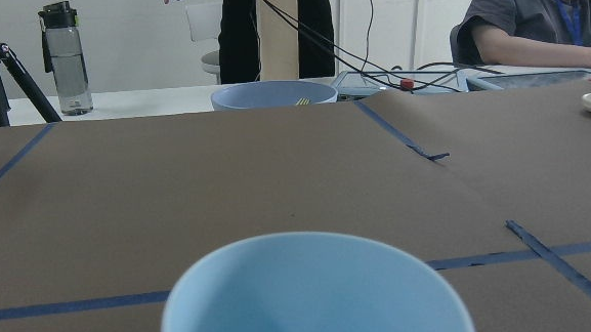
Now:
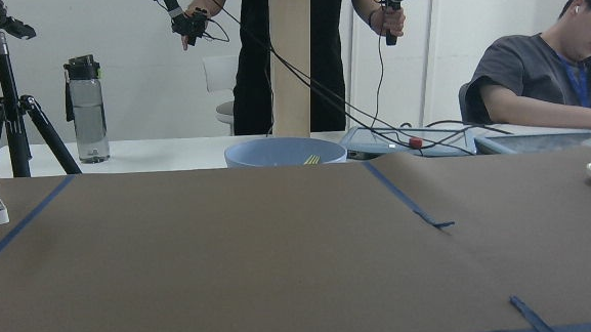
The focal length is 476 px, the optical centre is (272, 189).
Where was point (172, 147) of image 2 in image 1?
[157, 97]
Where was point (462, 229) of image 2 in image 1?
[456, 160]
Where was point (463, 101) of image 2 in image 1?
[454, 43]
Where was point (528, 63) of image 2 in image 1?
[520, 1]
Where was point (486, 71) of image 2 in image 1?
[477, 11]
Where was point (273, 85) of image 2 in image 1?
[260, 29]
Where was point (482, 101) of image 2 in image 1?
[474, 43]
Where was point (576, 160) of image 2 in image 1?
[571, 92]
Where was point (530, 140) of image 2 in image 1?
[522, 79]
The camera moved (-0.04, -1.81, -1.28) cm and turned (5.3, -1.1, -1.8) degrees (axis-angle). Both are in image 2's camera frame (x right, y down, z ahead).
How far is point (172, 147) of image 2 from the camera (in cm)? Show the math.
In image 1: (157, 97)
Lens distortion: small
Without the rotation = (157, 97) rotated by (-5.3, 1.1, 1.8) degrees = (170, 139)
Shift in y = 139 - 147 = -8 px, too small to triangulate
Depth by eye ≈ 119.7 cm
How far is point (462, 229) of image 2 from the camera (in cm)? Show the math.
In image 1: (456, 160)
Lens distortion: small
Without the rotation = (456, 160) rotated by (-5.3, 1.1, 1.8) degrees = (467, 210)
Shift in y = 210 - 229 = -19 px
Pixels from centre = 210 - 189 = 21 px
Depth = (focal length · move down - pixels from centre · move ahead) / shift = (476 · (-1.81) - 21 · (-1.28)) / (-19) = (-861.56 - (-26.88)) / (-19) = -834.68 / (-19) = 43.9 cm
